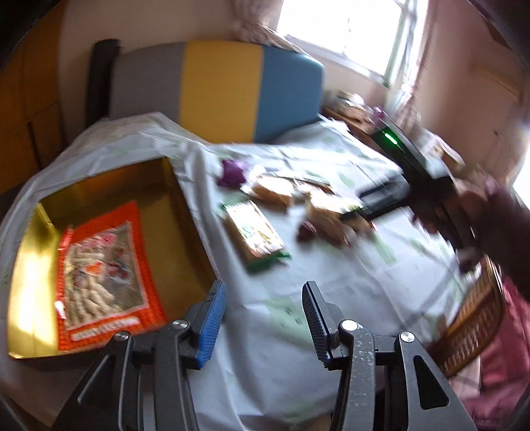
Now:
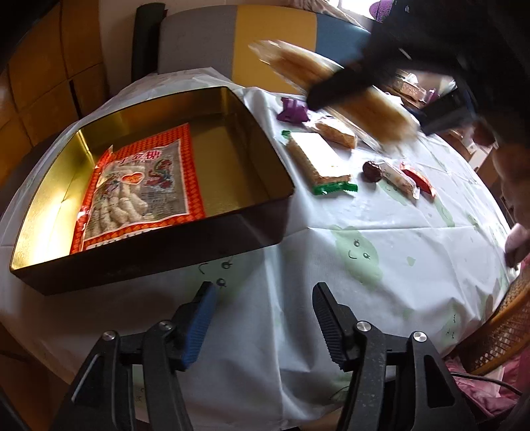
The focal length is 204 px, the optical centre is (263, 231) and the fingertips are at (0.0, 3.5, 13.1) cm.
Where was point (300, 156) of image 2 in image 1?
[235, 232]
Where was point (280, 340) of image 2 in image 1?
[235, 395]
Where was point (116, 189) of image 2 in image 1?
[83, 280]
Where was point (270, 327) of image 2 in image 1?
[224, 386]
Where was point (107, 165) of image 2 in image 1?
[70, 247]
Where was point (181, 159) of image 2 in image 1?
[133, 247]
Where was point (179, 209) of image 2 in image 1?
[139, 301]
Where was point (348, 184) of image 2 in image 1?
[281, 253]
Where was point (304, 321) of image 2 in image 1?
[250, 379]
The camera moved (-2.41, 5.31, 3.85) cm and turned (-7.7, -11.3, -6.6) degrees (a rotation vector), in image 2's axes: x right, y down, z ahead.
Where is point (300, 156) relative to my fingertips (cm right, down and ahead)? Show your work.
Same point in image 1: (235, 232)
Lens distortion: too large to triangulate
Estimated depth ~ 22.0 cm
Right of the camera ~ 4.3 cm
Down from the camera ~ -8.6 cm
From the fingertips = (right, down, depth) - fingertips = (4.3, -8.6, 22.0) - (0.0, 3.5, 13.1) = (4.3, -12.1, 8.9) cm
Would the fingertips close on that exact spot? no
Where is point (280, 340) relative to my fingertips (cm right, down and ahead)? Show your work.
Same point in image 1: (235, 395)
Lens distortion: too large to triangulate
Estimated depth ~ 12.6 cm
Right of the camera ~ 1.2 cm
Down from the camera ~ 7.5 cm
From the fingertips = (right, down, depth) - fingertips = (1.2, 7.5, 12.6) - (0.0, 3.5, 13.1) = (1.2, 4.0, -0.5) cm
Would the fingertips close on that exact spot? no
